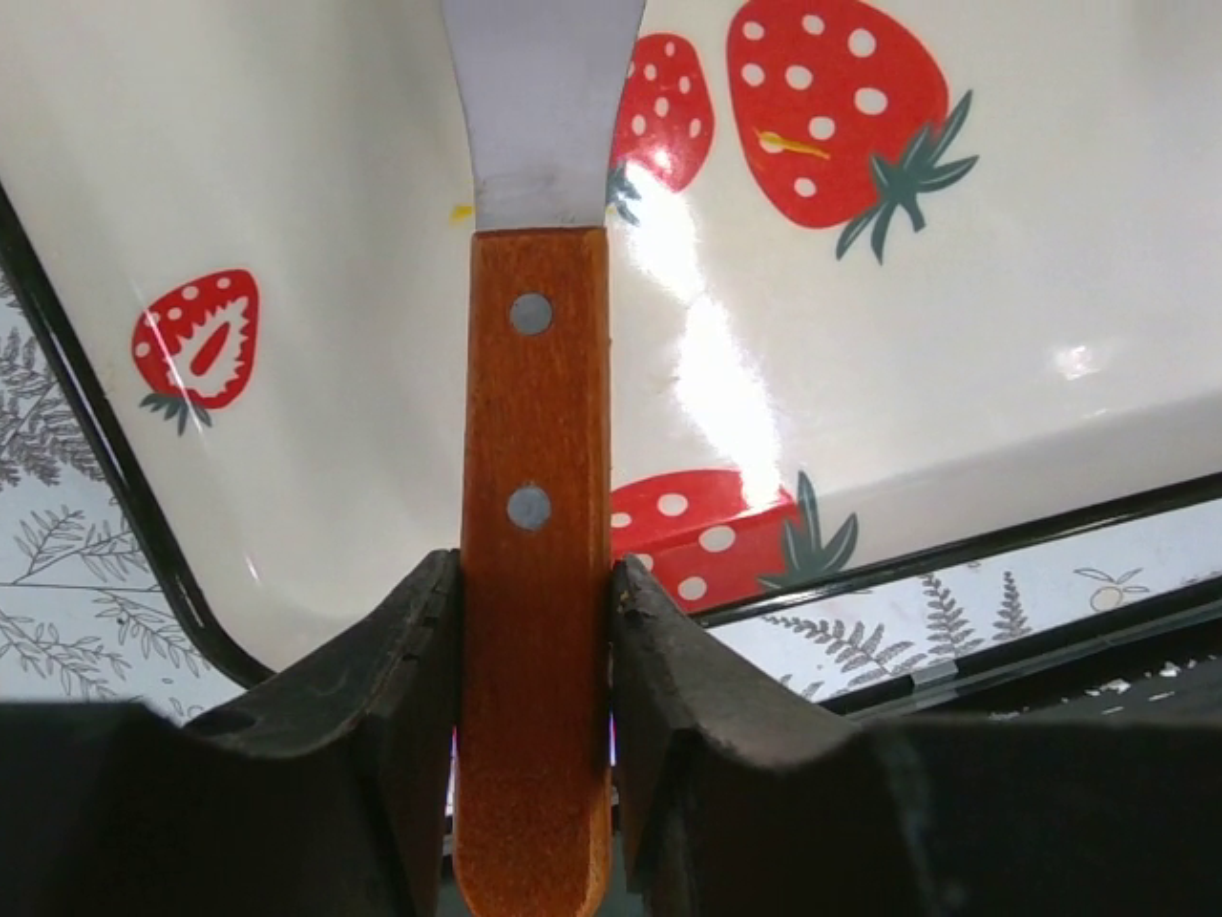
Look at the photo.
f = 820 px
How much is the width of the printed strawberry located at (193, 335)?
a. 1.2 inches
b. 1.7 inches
a.
